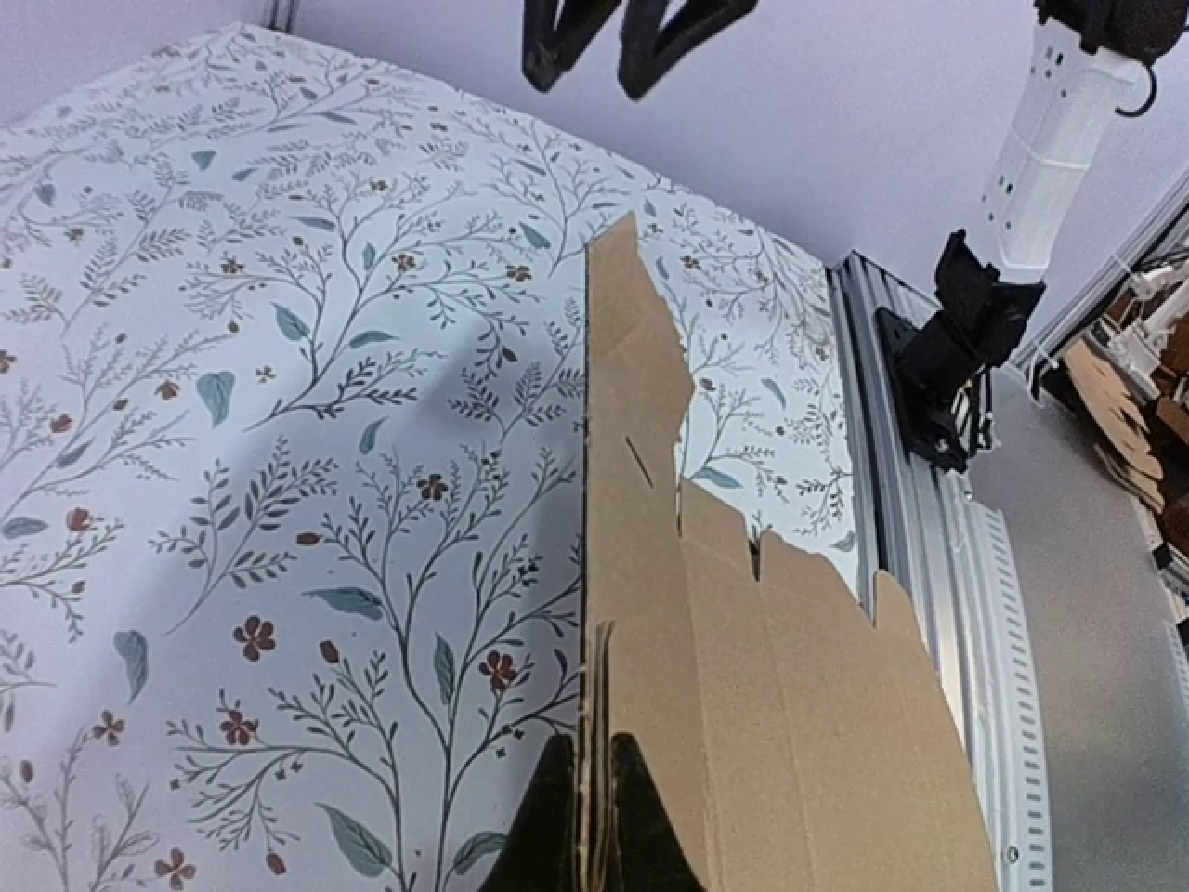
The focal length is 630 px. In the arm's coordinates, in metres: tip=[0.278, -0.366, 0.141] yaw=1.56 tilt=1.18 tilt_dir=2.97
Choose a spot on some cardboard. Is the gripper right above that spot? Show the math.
Cardboard: pixel (790, 723)
Spot straight below the gripper: (447, 828)
Offset right in the image ≈ 0.135 m
Offset up in the image ≈ 0.045 m
Image right, in the arm's axes = (cos(yaw), sin(yaw)) = (cos(1.56), sin(1.56)) = (0.011, 1.000)
Image up, in the arm's axes = (-sin(yaw), cos(yaw)) = (-1.000, 0.011)
Move = offset right * image right + offset up * image up = 0.135 * (0.011, 1.000) + 0.045 * (-1.000, 0.011) = (-0.044, 0.135) m
Target = tip + move = (0.278, -0.366) + (-0.044, 0.135) = (0.234, -0.231) m
Distance to move = sqrt((-0.044)^2 + 0.135^2) = 0.142 m
Lined up (within 0.02 m)? 0.142 >= 0.02, so no
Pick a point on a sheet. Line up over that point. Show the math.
Sheet: pixel (294, 314)
Spot straight below the gripper: (447, 828)
Offset right in the image ≈ -0.117 m
Offset up in the image ≈ 0.231 m
Image right, in the arm's axes = (cos(yaw), sin(yaw)) = (cos(1.56), sin(1.56)) = (0.011, 1.000)
Image up, in the arm's axes = (-sin(yaw), cos(yaw)) = (-1.000, 0.011)
Move = offset right * image right + offset up * image up = -0.117 * (0.011, 1.000) + 0.231 * (-1.000, 0.011) = (-0.232, -0.114) m
Target = tip + move = (0.278, -0.366) + (-0.232, -0.114) = (0.046, -0.480) m
Distance to move = sqrt((-0.232)^2 + (-0.114)^2) = 0.258 m
Already lined up (within 0.02 m)? 0.258 >= 0.02, so no
